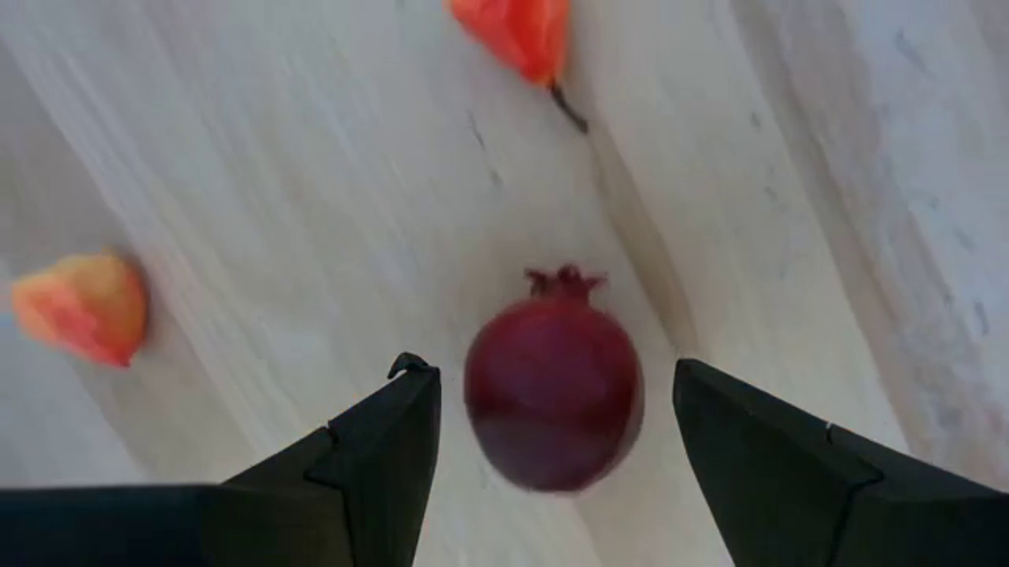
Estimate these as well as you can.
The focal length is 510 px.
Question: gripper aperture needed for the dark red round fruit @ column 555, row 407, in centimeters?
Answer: 3.8 centimeters

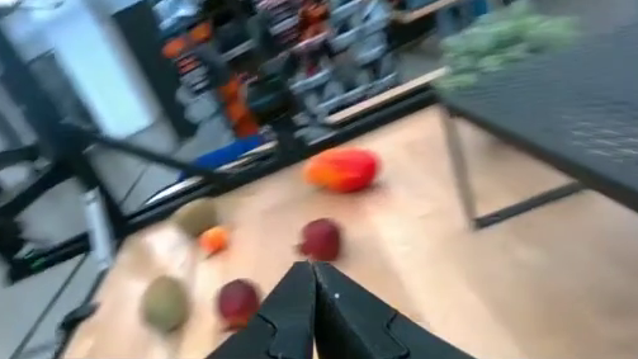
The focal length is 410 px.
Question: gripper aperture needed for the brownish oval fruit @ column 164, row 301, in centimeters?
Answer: 5.5 centimeters

